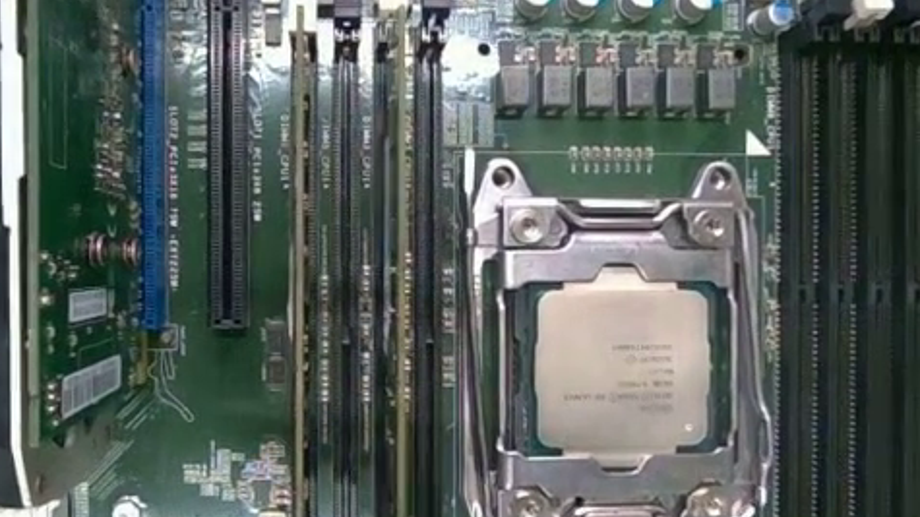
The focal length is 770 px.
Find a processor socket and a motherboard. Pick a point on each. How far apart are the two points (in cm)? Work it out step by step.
Processor socket: pixel (618, 364), depth ≈ 18.8 cm
Motherboard: pixel (202, 444), depth ≈ 19.0 cm
Offset in the image plane ≈ 10.4 cm
Depth offset = 19.0 − 18.8 = 0.2 cm
Straight-line distance = √(offset in the image plane² + depth offset²) = √(10.4² + 0.2²) = 10.4 cm
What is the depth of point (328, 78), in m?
0.188
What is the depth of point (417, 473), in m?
0.191
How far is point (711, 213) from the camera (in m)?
0.189
